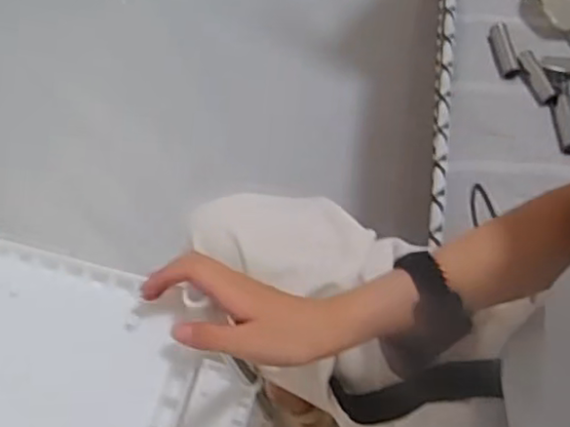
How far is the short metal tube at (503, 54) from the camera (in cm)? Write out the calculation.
Edges: (494, 24), (512, 78)
Physical size ≈ 7.4 cm
Size in the image = √((512 - 494)² + (78 - 24)²) = 57 px
Focal length ≈ 650 px
Distance from the camera = focal length · physical size / size in the image = 650 · 7.4 / 57 = 84.4 cm
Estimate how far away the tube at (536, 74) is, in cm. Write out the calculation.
Edges: (520, 52), (549, 102)
Physical size ≈ 7.3 cm
Size in the image = √((549 - 520)² + (102 - 52)²) = 58 px
Distance from the camera = focal length · physical size / size in the image = 650 · 7.3 / 58 = 81.8 cm
